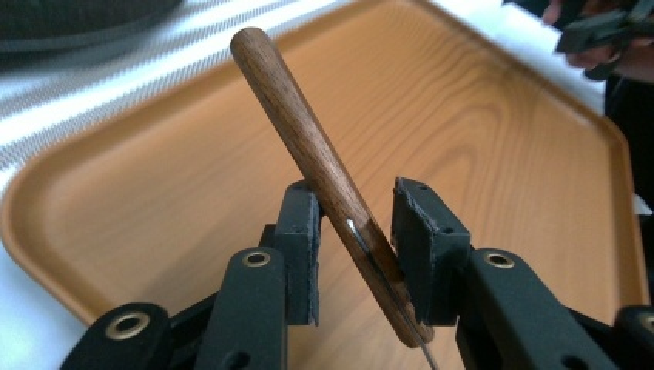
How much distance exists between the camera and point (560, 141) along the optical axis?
0.935ft

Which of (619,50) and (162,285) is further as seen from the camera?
(619,50)

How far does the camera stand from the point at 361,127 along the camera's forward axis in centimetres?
20.7

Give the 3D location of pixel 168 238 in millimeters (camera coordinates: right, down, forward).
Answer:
(-62, 21, 131)

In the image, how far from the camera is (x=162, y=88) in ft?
0.58

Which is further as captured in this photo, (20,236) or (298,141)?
(20,236)

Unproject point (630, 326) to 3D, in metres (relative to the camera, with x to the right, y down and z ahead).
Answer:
(0.051, 0.024, 0.056)

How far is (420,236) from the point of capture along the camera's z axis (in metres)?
0.08

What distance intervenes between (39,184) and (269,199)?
0.09 m

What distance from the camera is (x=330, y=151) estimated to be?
0.293 feet

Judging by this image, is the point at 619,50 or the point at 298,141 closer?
the point at 298,141

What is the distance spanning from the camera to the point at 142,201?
13.6 centimetres

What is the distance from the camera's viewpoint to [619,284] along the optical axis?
0.672ft

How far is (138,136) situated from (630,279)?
0.953 feet

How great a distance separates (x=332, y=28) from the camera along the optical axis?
261 millimetres

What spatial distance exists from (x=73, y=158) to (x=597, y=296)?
277 millimetres
